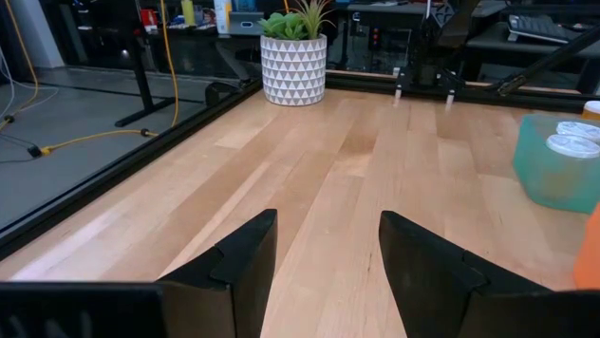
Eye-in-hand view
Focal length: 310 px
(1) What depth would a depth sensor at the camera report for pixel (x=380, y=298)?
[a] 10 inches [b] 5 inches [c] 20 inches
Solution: a
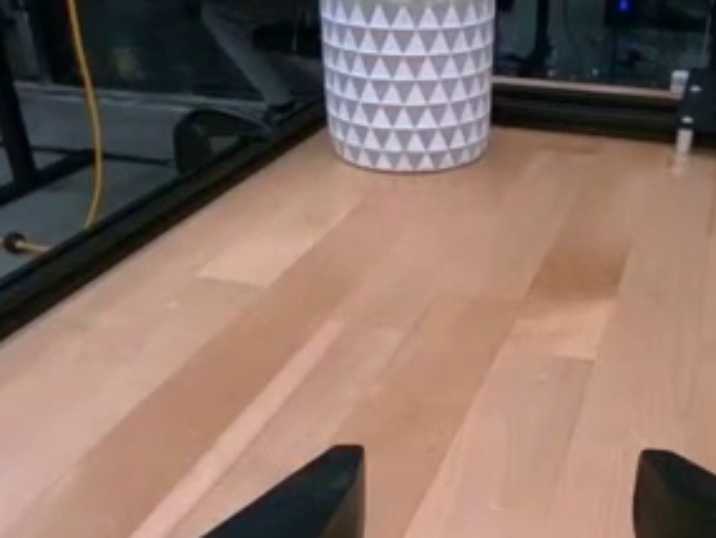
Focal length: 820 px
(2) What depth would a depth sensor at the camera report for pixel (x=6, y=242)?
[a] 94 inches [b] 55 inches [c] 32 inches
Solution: a
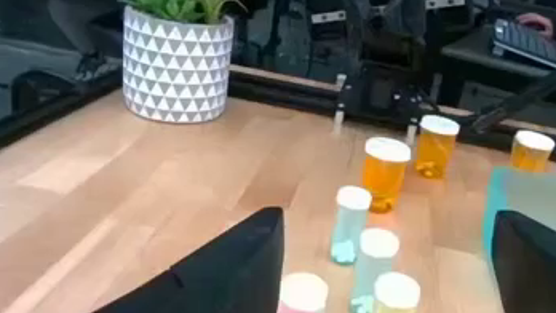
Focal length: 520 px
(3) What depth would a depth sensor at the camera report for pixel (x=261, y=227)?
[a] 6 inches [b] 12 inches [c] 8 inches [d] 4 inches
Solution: d
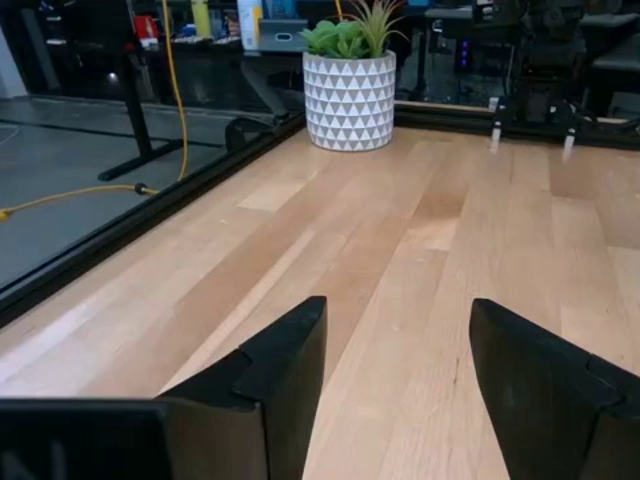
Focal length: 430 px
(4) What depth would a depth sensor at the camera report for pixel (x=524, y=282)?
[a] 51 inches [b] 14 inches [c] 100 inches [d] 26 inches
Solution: b
